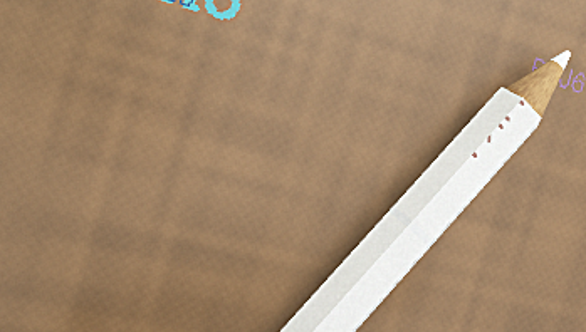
Give the depth of the pencil at [375, 267] relative to the camera.
A. 6.7 cm
B. 12.4 cm
Answer: B. 12.4 cm
I need to know: is the surface at [22, 208] over 7 cm from the camera?
A. No
B. Yes
Answer: B. Yes
Give the depth of the surface at [328, 106] relative to the camera.
A. 47.2 cm
B. 24.6 cm
C. 6.7 cm
D. 12.8 cm
Answer: D. 12.8 cm
What distance separates the surface at [360, 151] from the camera?
A. 24.2 cm
B. 13.1 cm
Answer: B. 13.1 cm
